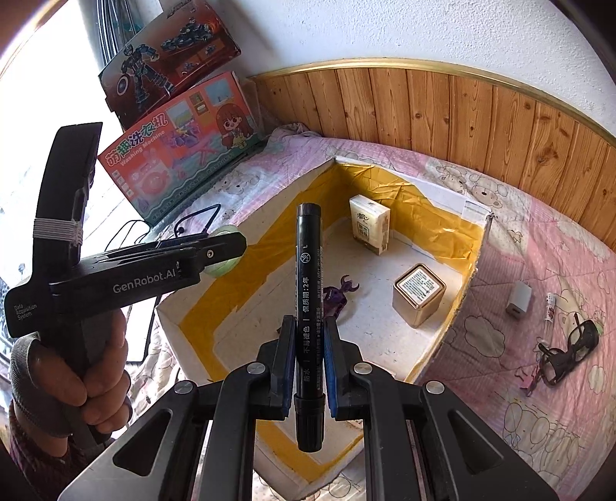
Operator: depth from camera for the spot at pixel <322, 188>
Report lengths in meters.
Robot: 0.326 meters.
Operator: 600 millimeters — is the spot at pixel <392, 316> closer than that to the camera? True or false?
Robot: True.
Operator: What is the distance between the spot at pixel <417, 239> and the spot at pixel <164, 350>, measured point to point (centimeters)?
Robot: 42.4 centimeters.
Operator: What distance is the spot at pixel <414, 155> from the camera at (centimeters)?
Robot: 45.9 centimeters.
